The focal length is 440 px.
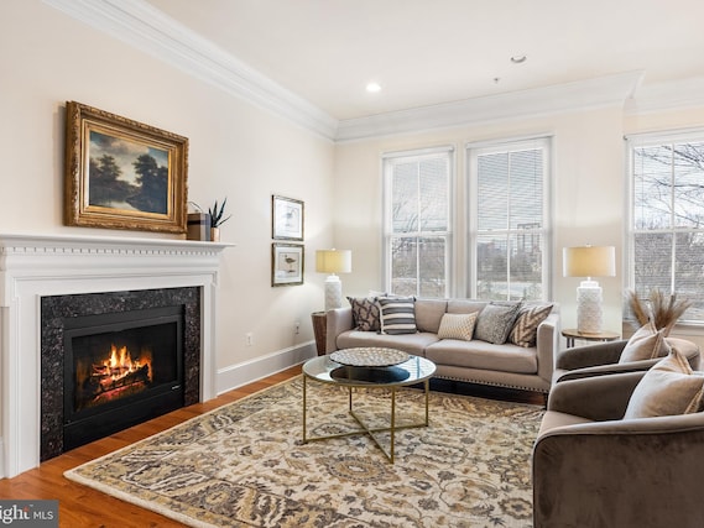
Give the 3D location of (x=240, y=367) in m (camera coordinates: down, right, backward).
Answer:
(0.96, -1.03, -4.11)

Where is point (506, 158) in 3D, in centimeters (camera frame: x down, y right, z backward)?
(-113, 167, -467)

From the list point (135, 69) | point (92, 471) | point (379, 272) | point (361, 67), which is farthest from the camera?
point (379, 272)

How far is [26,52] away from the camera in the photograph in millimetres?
2552

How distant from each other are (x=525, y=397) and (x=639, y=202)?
93.2 inches

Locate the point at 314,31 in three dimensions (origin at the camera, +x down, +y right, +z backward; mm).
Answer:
(-1751, -277, -3312)

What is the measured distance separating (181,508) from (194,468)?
0.41 meters

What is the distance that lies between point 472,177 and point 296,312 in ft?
8.08

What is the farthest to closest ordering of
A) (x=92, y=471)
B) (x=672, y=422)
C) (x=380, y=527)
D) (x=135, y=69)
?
(x=135, y=69)
(x=92, y=471)
(x=380, y=527)
(x=672, y=422)

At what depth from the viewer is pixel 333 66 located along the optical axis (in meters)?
3.89

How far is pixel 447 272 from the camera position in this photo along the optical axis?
16.3 ft

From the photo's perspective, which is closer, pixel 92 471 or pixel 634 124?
pixel 92 471

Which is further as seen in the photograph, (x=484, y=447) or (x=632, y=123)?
(x=632, y=123)

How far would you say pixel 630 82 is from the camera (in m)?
3.96

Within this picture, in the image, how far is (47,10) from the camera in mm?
2645

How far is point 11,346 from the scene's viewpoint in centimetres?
244

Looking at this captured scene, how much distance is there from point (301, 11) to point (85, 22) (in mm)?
1367

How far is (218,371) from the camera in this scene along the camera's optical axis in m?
3.85

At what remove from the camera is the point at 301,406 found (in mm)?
3446

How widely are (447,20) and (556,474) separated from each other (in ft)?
9.75

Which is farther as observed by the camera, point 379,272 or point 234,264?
point 379,272

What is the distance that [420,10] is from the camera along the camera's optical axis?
3.01m

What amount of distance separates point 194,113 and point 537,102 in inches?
131
